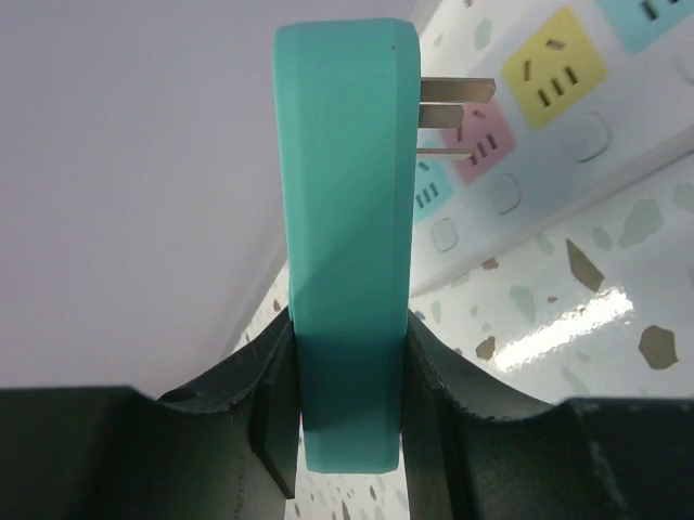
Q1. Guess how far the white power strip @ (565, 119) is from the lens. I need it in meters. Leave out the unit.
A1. 0.164

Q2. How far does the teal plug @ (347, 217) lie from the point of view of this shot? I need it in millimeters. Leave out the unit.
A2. 100

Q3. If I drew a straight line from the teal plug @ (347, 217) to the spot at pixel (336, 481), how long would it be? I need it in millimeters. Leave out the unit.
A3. 411

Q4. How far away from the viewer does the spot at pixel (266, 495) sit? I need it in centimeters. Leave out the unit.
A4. 8.1

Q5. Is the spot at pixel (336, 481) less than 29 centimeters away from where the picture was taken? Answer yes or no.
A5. No.

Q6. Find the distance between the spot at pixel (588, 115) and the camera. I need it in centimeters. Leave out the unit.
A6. 15.7

